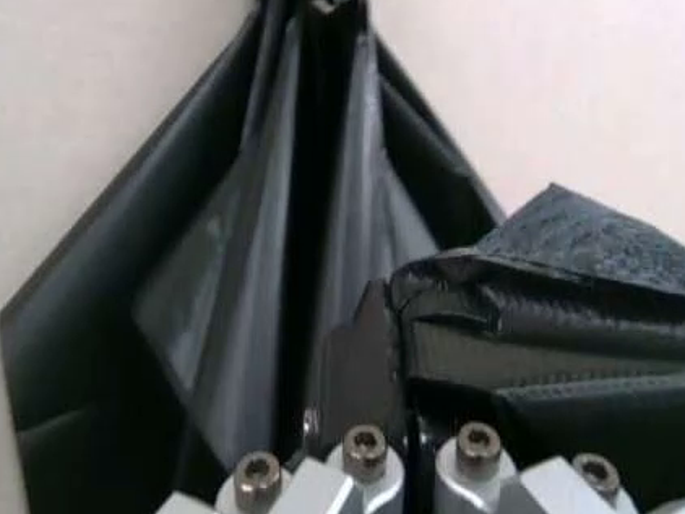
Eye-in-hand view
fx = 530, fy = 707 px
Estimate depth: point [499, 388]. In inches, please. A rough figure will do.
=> about 4 inches
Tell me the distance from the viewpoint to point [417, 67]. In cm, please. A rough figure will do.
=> about 35 centimetres
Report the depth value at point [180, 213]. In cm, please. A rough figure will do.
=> about 23 centimetres
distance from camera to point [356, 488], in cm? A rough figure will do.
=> about 8 centimetres
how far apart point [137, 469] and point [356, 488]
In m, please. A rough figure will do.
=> about 0.17 metres
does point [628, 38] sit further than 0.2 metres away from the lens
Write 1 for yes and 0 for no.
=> 1
